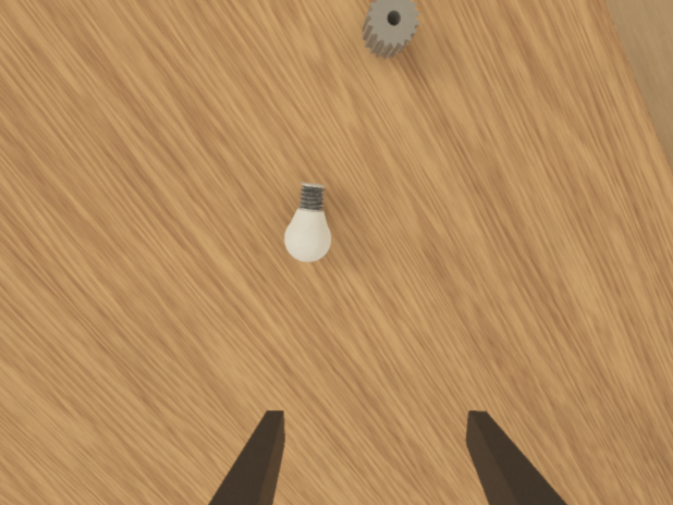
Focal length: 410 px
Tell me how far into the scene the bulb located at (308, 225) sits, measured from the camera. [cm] 18.4cm
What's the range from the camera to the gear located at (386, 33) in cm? 16.6cm
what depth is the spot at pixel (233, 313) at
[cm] 21.1cm
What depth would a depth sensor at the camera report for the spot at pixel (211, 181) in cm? 19.6cm
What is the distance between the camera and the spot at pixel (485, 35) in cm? 18.8cm
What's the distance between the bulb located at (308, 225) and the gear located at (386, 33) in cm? 8.5cm
